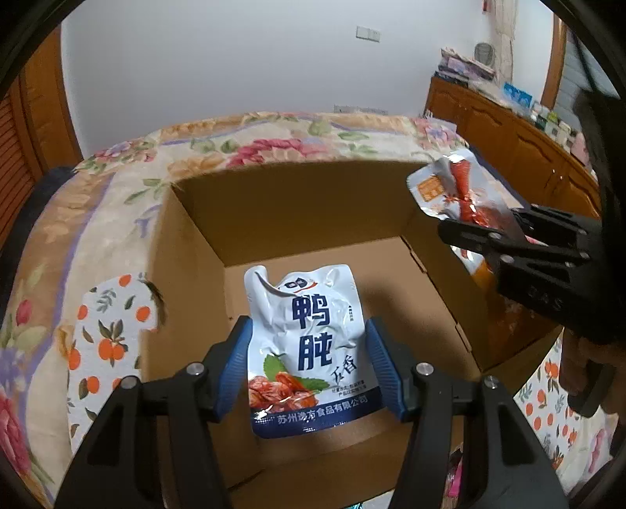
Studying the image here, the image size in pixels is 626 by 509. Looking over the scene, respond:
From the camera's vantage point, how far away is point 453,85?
3.676 ft

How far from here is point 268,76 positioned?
1.12 metres

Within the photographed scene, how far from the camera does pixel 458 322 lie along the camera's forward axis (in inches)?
9.86

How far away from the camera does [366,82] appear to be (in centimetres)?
128.2

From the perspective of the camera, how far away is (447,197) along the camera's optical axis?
16.4 cm

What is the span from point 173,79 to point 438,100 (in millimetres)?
1808

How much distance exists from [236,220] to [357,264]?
0.512ft

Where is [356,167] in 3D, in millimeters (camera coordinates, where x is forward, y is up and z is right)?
(230, 94, 46)

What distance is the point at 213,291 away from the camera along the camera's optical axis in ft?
0.71

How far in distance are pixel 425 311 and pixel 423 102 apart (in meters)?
1.93

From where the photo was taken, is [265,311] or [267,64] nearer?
[265,311]

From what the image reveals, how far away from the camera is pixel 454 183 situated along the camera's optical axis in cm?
15.9

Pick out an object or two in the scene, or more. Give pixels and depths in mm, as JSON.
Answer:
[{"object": "open box", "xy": [204, 274], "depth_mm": 207}, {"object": "white pouch", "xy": [309, 345], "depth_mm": 105}, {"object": "bed", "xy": [117, 204], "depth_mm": 368}]

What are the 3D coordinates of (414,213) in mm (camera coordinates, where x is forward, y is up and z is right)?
(307, 65, 144)

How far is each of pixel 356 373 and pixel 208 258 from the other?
0.607 feet

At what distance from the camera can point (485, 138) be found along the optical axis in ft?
3.48

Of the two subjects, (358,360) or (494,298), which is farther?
(494,298)
